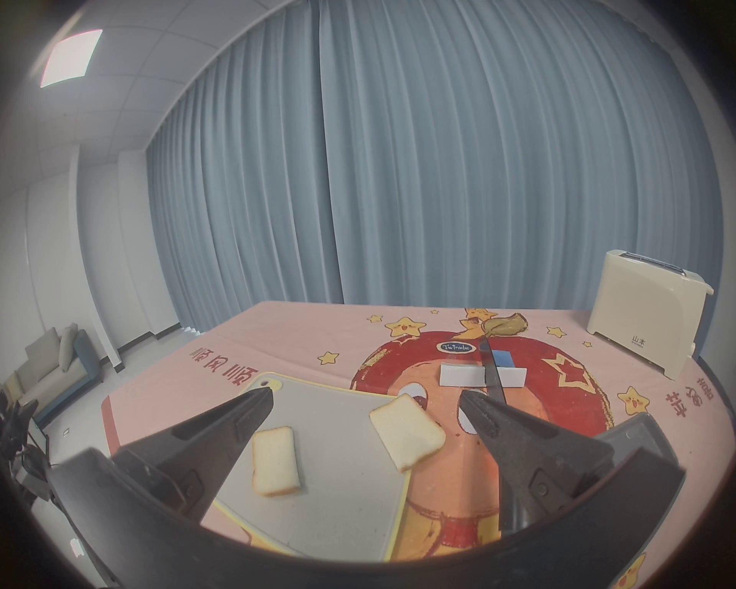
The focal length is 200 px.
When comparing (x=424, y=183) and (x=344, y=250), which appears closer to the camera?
(x=424, y=183)

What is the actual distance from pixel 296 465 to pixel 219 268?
182.7cm

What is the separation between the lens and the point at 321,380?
283 mm

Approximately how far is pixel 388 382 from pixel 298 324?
11.29 inches

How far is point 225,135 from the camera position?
1006 millimetres

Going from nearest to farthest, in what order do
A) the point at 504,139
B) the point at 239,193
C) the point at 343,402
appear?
the point at 343,402, the point at 504,139, the point at 239,193

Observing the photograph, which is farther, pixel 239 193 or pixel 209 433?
pixel 239 193

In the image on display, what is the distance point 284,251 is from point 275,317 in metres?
0.786

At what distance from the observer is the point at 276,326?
1.565 feet

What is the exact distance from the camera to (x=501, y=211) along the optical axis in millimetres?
730

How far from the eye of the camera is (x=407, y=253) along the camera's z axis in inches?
37.99

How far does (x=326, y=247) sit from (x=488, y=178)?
2.799 feet

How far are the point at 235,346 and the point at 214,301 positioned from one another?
1753 mm

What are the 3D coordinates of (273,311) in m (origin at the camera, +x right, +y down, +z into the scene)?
(-0.287, 0.052, 0.572)

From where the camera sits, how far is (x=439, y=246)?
88.0 centimetres

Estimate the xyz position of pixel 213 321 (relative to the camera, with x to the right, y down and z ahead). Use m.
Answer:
(-1.662, 0.292, 1.813)

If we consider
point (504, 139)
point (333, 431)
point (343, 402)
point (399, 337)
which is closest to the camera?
point (333, 431)

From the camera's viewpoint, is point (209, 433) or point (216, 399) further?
point (216, 399)

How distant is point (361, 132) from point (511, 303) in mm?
1102

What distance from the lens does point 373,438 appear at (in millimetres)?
185

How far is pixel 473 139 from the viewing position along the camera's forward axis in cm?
65.8

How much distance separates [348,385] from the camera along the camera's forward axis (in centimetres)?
26.8

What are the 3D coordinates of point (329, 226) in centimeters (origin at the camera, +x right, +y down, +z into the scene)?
(-19.9, -36.2, 101.3)
